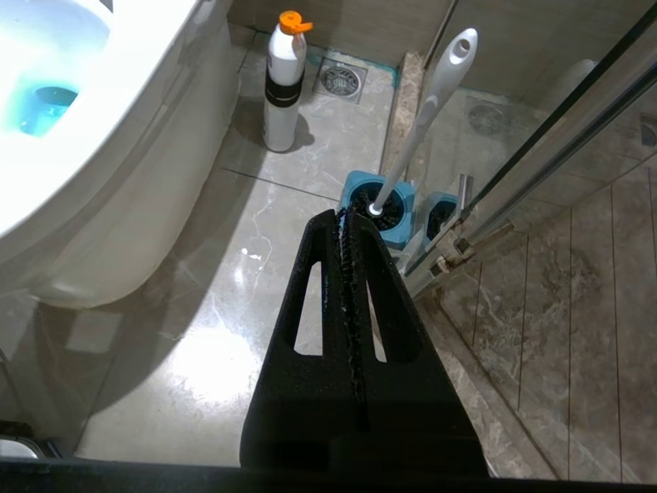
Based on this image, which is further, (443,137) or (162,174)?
(443,137)

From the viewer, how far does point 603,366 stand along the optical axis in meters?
0.764

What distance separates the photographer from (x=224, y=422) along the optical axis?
0.650 m

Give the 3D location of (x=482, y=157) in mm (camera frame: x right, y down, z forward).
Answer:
(299, -175, 890)

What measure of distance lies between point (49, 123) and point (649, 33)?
61.7 cm

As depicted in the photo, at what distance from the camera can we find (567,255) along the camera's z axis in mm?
847

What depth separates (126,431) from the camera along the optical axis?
620mm

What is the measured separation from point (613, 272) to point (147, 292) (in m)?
0.828

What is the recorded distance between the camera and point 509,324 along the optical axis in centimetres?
76.8

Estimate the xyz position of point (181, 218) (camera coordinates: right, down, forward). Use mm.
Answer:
(-248, -48, 730)

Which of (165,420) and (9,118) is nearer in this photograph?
(9,118)

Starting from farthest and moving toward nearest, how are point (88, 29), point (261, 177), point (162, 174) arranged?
point (261, 177), point (162, 174), point (88, 29)

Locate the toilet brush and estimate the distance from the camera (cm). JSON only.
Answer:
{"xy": [426, 109], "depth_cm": 44.2}

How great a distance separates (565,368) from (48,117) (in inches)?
34.15

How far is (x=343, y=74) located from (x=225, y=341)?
0.617 meters

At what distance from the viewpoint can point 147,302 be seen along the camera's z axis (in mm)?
696

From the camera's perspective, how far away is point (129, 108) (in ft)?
1.172

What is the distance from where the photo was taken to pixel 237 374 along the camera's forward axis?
2.229 feet
